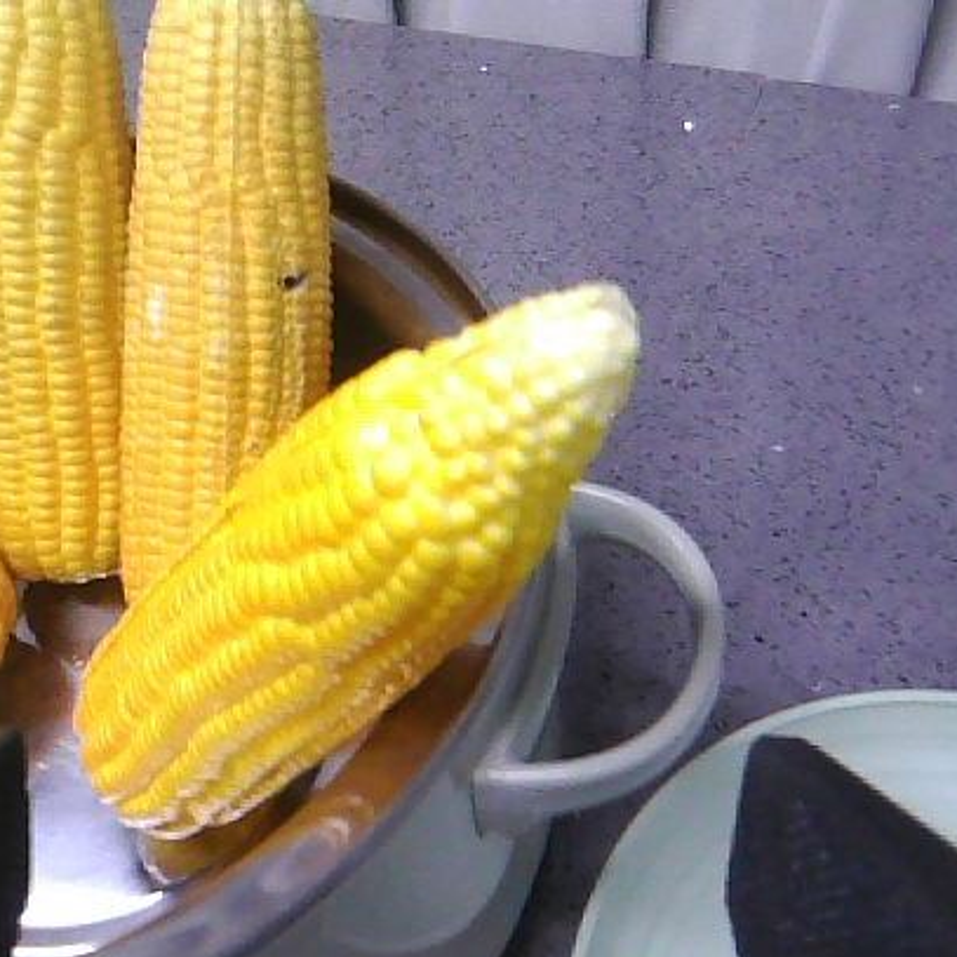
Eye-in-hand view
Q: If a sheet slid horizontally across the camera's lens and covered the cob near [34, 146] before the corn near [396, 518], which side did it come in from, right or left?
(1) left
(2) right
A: (1)
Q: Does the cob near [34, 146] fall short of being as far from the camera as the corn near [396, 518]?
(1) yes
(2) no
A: (2)
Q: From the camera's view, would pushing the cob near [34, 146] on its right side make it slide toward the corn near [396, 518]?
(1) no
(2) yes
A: (1)
